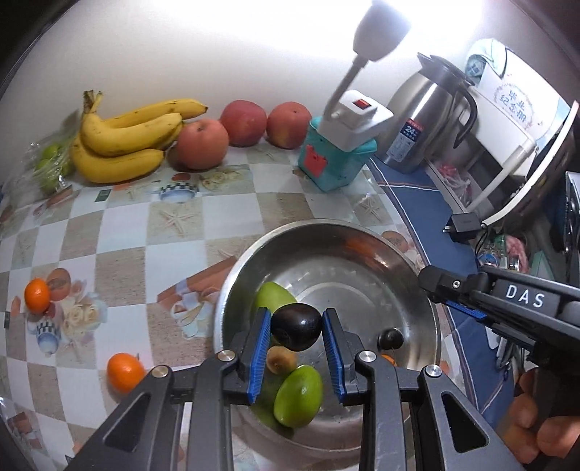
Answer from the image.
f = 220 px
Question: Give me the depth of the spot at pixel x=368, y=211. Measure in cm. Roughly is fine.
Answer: 31cm.

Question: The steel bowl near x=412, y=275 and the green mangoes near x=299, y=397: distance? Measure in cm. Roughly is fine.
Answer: 18cm.

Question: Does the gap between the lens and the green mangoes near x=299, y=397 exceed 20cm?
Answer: No.

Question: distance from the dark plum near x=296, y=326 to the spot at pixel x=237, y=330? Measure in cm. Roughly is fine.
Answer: 8cm.

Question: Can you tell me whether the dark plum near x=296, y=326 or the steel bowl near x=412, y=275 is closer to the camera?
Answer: The dark plum.

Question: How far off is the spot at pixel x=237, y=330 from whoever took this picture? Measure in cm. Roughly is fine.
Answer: 17cm.

